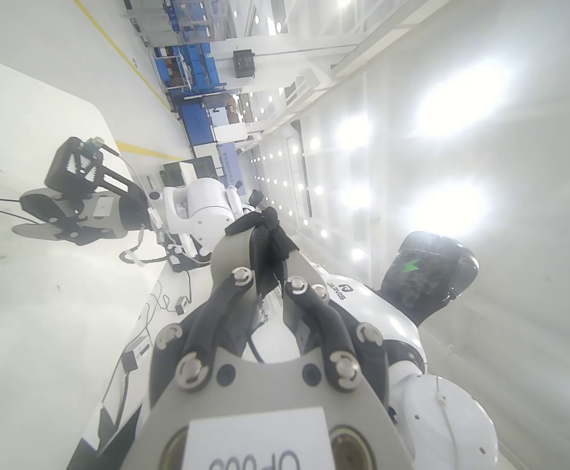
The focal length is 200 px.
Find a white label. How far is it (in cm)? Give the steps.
Pixel: (262, 438)
Edge pixels: (185, 438), (329, 438)
Apparent size = 329 - 185 = 144 px
Actual size ~ 3.6 cm
Depth = focal length * actual size / apparent size = 200 * 3.6 / 144 = 5.0 cm
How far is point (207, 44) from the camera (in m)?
4.499
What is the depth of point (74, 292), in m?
0.384
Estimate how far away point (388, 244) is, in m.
4.360
